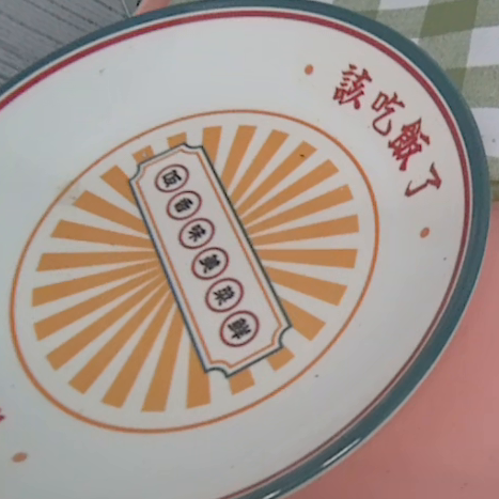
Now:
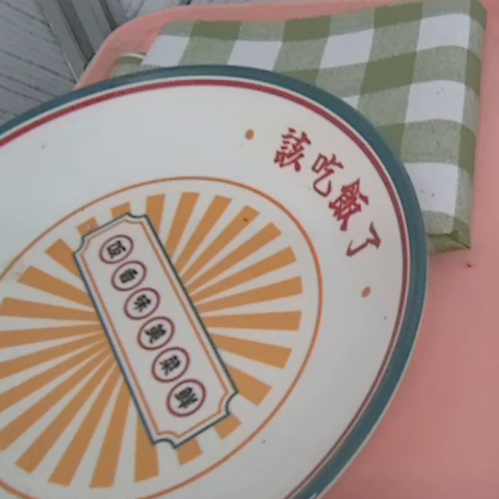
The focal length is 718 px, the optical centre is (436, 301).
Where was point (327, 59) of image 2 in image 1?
[386, 1]
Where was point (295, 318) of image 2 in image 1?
[351, 256]
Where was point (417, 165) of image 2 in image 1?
[479, 109]
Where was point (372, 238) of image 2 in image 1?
[432, 179]
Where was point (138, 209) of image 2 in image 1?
[194, 140]
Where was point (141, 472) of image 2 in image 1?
[193, 399]
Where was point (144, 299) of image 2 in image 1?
[199, 229]
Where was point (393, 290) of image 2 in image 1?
[454, 232]
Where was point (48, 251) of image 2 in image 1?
[104, 177]
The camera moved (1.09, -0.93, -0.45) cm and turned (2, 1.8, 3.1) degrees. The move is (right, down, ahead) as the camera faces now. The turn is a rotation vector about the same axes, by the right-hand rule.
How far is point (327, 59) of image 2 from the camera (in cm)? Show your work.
Same point in image 1: (386, 1)
Lens distortion: small, but non-square pixels can throw off triangulation
Depth by eye ~ 33.8 cm
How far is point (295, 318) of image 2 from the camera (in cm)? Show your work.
Same point in image 1: (351, 256)
Lens distortion: small
With the camera's turn undone = (351, 256) rotated by (-2, -1.8, -3.1) degrees = (327, 286)
Parallax in x = 327 - 295 = 32 px
Pixels from centre = 327 - 436 = -109 px
Depth = (focal length * move right - pixels from centre * move ahead) / parallax = (718 * 1.09 - (-109) * (-0.45)) / 32 = (782.62 - 49.05) / 32 = 733.57 / 32 = 22.9 cm
